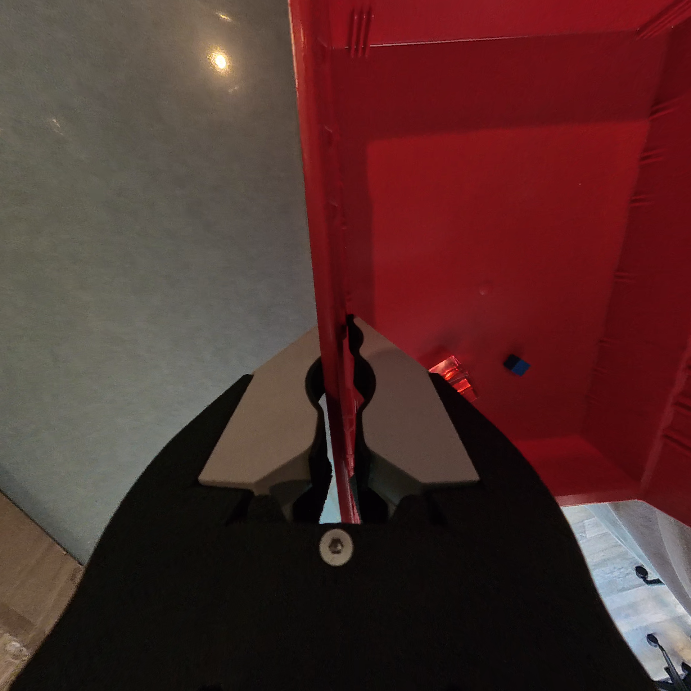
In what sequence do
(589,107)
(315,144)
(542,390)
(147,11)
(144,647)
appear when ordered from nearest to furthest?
(144,647)
(315,144)
(147,11)
(589,107)
(542,390)

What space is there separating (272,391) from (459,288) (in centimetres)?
15.5

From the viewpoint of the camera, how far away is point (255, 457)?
6.9 centimetres

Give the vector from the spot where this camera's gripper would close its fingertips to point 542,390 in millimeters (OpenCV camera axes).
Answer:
(151, 49, 70)

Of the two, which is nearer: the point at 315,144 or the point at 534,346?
the point at 315,144

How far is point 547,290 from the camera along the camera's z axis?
0.198 meters

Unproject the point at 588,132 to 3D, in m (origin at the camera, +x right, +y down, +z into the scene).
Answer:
(0.142, -0.124, 0.170)

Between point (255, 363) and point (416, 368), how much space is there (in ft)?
0.467

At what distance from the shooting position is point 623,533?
0.287 metres

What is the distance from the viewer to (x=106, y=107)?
0.156 m

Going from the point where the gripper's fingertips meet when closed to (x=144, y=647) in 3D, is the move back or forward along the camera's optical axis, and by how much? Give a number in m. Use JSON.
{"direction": "back", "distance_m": 0.113}

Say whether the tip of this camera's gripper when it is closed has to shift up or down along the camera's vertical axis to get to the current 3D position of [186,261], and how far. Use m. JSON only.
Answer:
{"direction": "up", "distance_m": 0.039}

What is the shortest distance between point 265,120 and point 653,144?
225 mm

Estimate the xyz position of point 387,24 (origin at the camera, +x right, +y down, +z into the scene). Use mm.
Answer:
(20, -157, 142)

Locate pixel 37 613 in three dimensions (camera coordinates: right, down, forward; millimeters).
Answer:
(-227, 197, 214)

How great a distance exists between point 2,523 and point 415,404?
0.333m

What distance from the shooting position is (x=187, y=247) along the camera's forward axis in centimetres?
18.1

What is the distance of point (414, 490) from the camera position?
0.209 feet

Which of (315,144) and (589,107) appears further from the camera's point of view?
(589,107)

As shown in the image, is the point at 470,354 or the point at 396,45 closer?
the point at 396,45

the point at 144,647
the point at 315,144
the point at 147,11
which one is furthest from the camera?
the point at 147,11

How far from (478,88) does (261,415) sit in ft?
0.672

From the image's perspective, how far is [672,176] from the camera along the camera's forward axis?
0.535 feet

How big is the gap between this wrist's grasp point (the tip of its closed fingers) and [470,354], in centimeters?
11.0

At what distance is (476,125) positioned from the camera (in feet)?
0.546

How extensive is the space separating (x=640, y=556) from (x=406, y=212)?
0.373 meters

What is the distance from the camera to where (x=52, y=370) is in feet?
0.661
